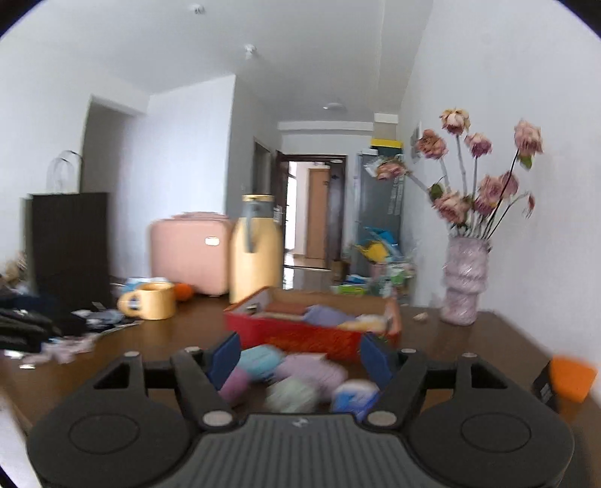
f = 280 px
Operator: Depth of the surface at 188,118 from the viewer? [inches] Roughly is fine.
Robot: The surface at 188,118 sits about 114 inches away.
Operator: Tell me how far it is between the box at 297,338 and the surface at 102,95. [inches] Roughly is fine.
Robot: 141 inches
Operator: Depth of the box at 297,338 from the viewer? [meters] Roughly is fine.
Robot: About 0.50 meters from the camera.
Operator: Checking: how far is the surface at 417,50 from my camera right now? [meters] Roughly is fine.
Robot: 1.75 meters.
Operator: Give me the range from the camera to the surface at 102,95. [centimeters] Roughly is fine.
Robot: Its depth is about 216 centimeters.
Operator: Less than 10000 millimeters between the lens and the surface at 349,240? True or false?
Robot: True.
